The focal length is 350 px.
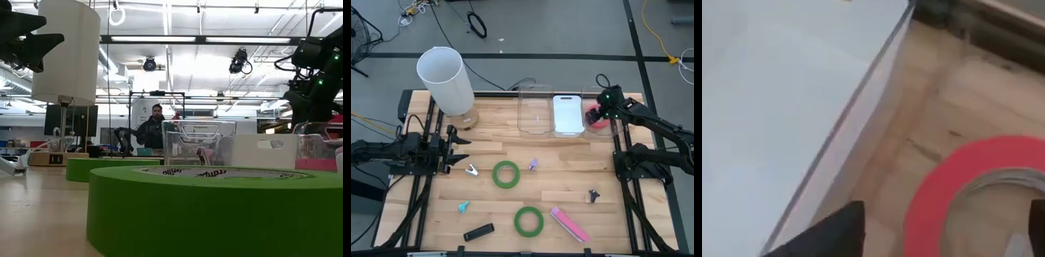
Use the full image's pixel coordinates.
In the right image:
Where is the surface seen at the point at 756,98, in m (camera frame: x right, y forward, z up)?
(-0.072, 0.230, 0.018)

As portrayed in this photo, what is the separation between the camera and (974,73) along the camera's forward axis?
0.23 meters

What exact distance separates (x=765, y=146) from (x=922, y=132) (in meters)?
0.09

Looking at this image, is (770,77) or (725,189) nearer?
(725,189)

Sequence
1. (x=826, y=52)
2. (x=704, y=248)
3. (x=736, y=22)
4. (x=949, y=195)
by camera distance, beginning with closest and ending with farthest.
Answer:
(x=949, y=195)
(x=704, y=248)
(x=826, y=52)
(x=736, y=22)

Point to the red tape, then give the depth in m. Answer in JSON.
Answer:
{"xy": [1016, 240], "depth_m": 0.179}

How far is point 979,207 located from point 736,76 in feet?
0.57

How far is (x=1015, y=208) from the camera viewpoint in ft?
0.61

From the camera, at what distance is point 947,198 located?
0.552 ft

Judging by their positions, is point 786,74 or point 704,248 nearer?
point 704,248

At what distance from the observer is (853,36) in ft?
0.67

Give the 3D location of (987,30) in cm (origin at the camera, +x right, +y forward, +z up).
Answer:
(7.5, 22.6, 6.4)

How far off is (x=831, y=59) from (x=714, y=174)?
0.10m

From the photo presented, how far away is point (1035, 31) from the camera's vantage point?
0.702ft

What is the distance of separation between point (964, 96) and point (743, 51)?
0.15 meters

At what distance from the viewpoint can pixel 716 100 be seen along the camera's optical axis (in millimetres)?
236

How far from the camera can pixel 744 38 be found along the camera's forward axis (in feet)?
0.82

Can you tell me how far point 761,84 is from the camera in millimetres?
233
